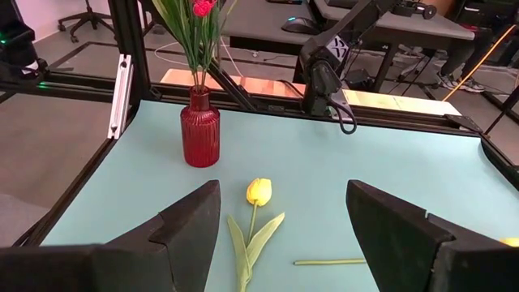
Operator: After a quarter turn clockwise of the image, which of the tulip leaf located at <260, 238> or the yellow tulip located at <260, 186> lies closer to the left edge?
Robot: the tulip leaf
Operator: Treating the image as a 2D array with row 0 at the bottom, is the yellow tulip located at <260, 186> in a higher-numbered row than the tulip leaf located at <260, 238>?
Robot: yes
